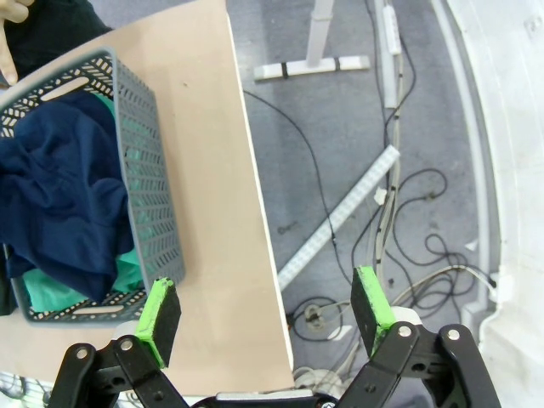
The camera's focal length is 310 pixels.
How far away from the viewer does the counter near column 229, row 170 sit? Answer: 0.389 metres
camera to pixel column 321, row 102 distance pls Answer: 1.255 metres
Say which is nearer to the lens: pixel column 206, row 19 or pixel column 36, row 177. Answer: Pixel column 36, row 177
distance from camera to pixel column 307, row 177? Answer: 1.280 metres
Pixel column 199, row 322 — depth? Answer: 0.405 metres
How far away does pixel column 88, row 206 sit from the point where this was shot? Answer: 0.263 metres
